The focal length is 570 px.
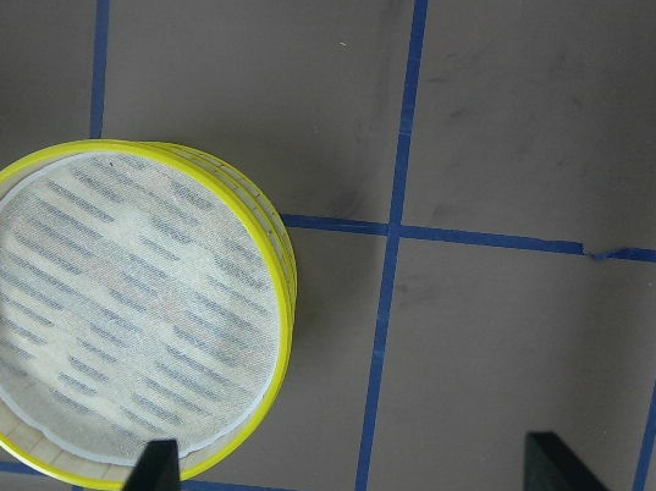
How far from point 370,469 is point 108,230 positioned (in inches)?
11.84

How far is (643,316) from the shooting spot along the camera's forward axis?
1.574 ft

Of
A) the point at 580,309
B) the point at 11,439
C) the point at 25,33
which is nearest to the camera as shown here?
the point at 11,439

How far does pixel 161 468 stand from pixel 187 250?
0.836 feet

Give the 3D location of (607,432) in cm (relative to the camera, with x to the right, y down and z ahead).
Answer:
(23.8, 16.0, 49.5)

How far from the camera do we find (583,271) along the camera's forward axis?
1.550ft

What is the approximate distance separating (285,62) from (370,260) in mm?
171

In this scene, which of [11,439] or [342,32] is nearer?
[11,439]

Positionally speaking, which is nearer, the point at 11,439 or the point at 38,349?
the point at 11,439

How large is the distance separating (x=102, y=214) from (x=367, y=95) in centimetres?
21.8

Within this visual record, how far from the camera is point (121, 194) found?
1.202ft

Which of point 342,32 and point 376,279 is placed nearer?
point 342,32

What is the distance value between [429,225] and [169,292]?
0.697ft

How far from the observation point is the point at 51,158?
0.342 m

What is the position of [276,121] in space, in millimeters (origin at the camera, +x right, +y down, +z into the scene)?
(-41, -98, 448)

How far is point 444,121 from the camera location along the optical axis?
0.451m

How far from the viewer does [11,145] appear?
17.54 inches

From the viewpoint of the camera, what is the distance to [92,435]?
1.268 ft

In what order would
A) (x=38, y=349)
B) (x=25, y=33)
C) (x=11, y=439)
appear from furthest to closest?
(x=25, y=33) → (x=38, y=349) → (x=11, y=439)

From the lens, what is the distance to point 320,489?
49.8 cm

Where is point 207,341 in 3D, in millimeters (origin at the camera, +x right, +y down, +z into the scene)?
(-82, 65, 382)

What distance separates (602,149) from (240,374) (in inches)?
12.98

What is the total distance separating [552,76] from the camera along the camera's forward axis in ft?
1.468
